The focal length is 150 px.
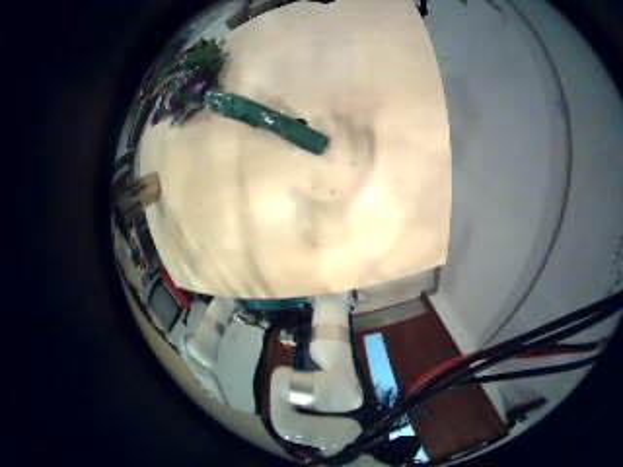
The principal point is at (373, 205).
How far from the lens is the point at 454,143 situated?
0.783 metres

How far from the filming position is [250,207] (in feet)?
0.791

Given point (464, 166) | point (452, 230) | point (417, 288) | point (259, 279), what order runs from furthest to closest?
point (417, 288), point (452, 230), point (464, 166), point (259, 279)

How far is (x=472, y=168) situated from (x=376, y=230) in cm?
70.8

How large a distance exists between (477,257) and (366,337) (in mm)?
1305

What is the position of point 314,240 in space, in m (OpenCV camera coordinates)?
(-0.125, 0.073, 0.289)

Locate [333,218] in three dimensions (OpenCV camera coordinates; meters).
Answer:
(-0.080, 0.027, 0.283)

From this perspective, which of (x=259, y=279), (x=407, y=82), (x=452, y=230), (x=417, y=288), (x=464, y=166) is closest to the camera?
(x=407, y=82)

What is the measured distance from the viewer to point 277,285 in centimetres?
30.5

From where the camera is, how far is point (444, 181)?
0.308 metres

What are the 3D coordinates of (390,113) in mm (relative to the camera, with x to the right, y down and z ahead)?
(30, -171, 243)

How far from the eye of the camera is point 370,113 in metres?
0.237

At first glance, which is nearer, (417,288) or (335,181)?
(335,181)

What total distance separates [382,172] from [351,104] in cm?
13.9

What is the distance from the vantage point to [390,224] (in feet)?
1.022

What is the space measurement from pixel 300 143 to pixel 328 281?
310 mm

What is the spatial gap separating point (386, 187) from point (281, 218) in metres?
0.220

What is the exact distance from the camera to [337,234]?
0.294 meters

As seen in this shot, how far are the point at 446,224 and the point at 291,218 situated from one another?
0.359 m

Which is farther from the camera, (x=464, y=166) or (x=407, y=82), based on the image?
(x=464, y=166)

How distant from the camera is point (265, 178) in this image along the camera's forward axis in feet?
0.766

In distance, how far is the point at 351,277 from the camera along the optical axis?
335 mm

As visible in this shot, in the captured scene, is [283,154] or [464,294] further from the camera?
[464,294]
